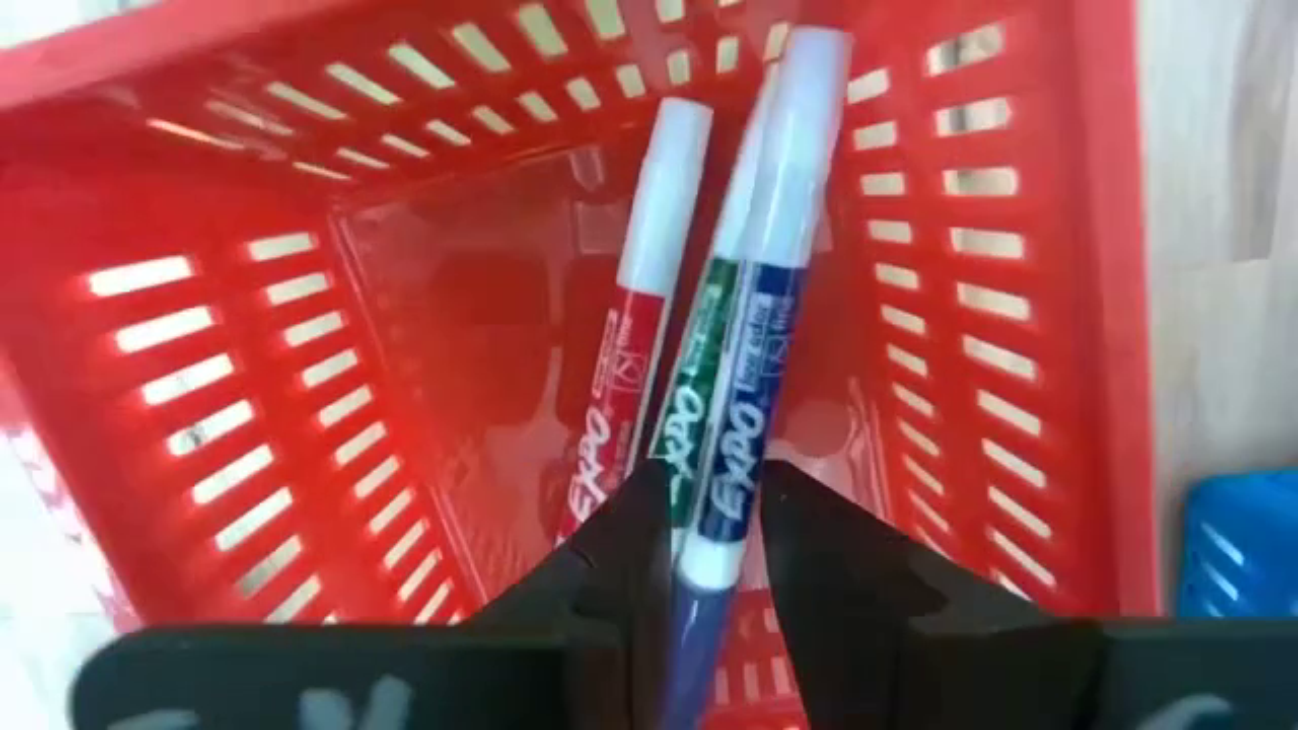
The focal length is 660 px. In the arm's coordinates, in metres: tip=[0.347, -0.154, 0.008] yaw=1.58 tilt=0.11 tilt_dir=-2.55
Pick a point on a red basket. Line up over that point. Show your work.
Red basket: at (242, 366)
Where the gripper would land: (715, 471)
Error right in the picture ≈ -0.069 m
Error up in the picture ≈ 0.022 m
Picture right, in the arm's axes = (cos(yaw), sin(yaw)) = (cos(1.58), sin(1.58)) = (-0.009, 1.000)
Picture up, in the arm's axes = (-sin(yaw), cos(yaw)) = (-1.000, -0.009)
Move = error right * picture right + error up * picture up = -0.069 * (-0.009, 1.000) + 0.022 * (-1.000, -0.009) = (-0.021, -0.069) m
Goal = tip + move = (0.347, -0.154) + (-0.021, -0.069) = (0.326, -0.223) m
Length of the move = sqrt((-0.021)^2 + (-0.069)^2) = 0.072 m
Lined up before the move (within 0.02 m)? 0.072 >= 0.02, so no
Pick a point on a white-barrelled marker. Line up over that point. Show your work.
White-barrelled marker: at (755, 305)
Where the gripper would land: (715, 471)
Error right in the picture ≈ 0.005 m
Error up in the picture ≈ 0.029 m
Picture right, in the arm's axes = (cos(yaw), sin(yaw)) = (cos(1.58), sin(1.58)) = (-0.009, 1.000)
Picture up, in the arm's axes = (-sin(yaw), cos(yaw)) = (-1.000, -0.009)
Move = error right * picture right + error up * picture up = 0.005 * (-0.009, 1.000) + 0.029 * (-1.000, -0.009) = (-0.029, 0.005) m
Goal = tip + move = (0.347, -0.154) + (-0.029, 0.005) = (0.318, -0.149) m
Length of the move = sqrt((-0.029)^2 + 0.005^2) = 0.029 m
Lined up before the move (within 0.02 m)? 0.029 >= 0.02, so no
